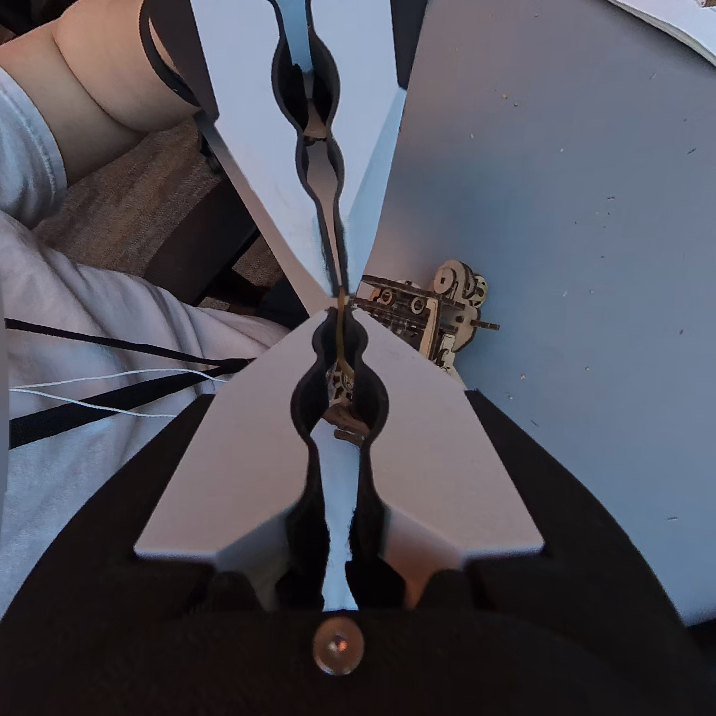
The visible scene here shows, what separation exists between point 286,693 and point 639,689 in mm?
41

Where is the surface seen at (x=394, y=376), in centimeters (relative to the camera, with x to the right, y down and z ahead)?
(0.8, 0.4, 10.1)

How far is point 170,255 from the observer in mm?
523

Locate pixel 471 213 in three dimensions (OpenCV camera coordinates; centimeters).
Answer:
(6.8, -8.8, 25.8)

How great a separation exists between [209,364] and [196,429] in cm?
26.7

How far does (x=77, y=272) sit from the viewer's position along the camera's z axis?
34.6 centimetres

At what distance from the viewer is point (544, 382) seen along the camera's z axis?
0.236 metres

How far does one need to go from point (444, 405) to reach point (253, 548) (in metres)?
0.048

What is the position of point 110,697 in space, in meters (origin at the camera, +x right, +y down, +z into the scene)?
(-0.027, 0.037, 0.046)

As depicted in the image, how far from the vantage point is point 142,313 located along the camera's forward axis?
353mm

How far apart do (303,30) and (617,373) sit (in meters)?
0.211

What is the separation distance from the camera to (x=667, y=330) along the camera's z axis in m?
0.213

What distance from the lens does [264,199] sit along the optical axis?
0.131 meters

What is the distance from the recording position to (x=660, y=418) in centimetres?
21.3

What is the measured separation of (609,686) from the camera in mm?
48

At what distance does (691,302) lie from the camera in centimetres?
21.0

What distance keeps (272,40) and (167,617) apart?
0.150 metres

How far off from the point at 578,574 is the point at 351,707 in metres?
0.037
